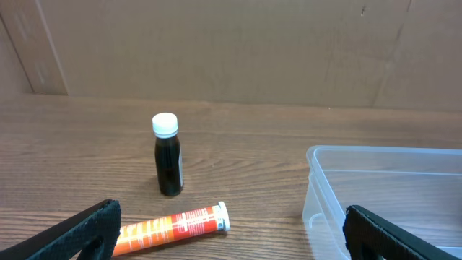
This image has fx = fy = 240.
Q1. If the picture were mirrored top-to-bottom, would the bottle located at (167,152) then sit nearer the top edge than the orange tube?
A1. No

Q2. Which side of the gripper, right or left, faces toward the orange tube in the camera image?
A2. Left

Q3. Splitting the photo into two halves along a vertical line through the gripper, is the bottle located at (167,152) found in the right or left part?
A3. Left

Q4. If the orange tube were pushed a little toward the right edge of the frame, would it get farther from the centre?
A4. No

